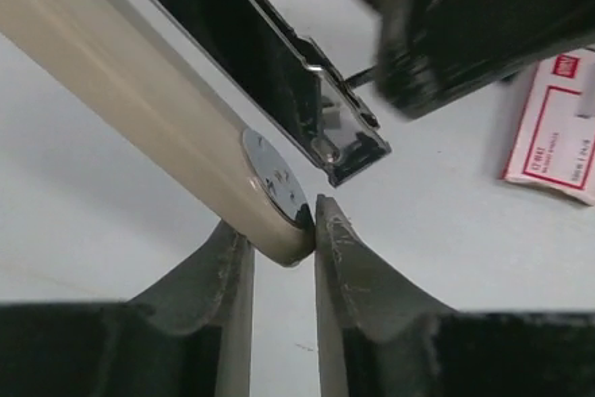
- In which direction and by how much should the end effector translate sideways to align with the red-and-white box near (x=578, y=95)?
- My estimate is 0.131 m right.
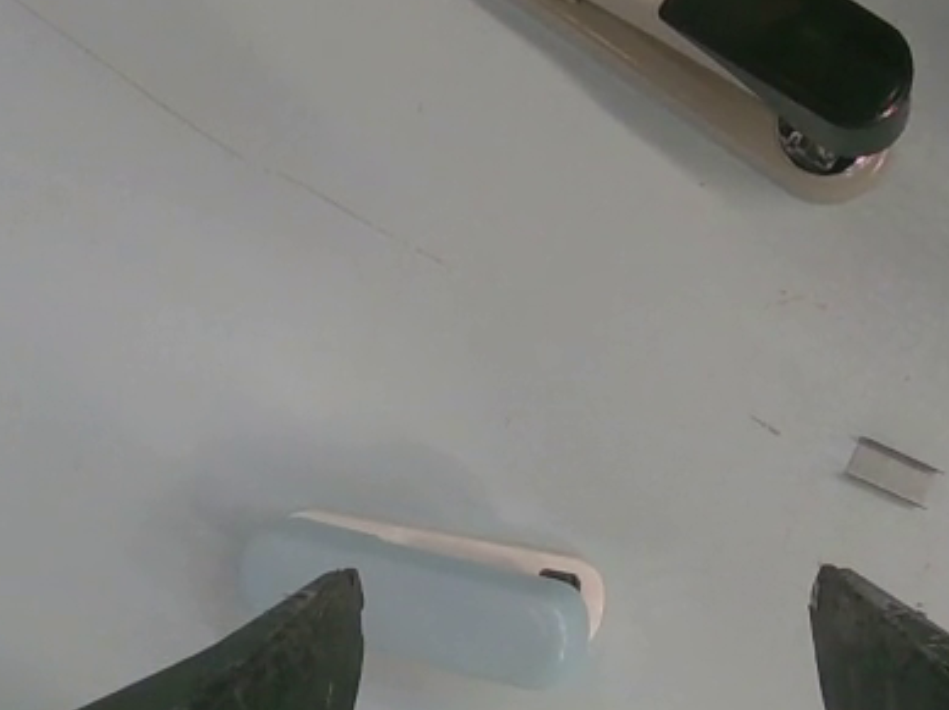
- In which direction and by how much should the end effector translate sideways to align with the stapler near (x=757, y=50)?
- My estimate is 0.042 m right.
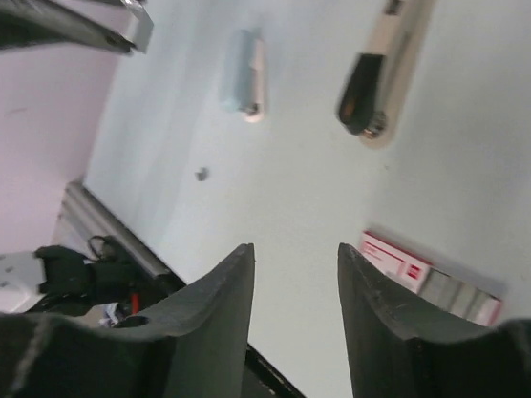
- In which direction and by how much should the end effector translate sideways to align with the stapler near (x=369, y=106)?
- My estimate is 0.060 m right.
